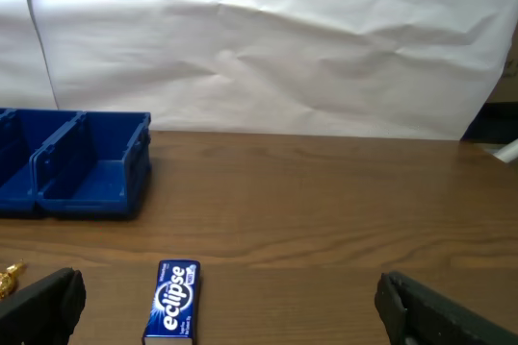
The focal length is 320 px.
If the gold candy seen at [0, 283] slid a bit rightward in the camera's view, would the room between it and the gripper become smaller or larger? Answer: smaller
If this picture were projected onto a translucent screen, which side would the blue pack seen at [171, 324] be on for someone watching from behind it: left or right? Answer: right
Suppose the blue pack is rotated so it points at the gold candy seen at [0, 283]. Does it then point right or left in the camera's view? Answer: left
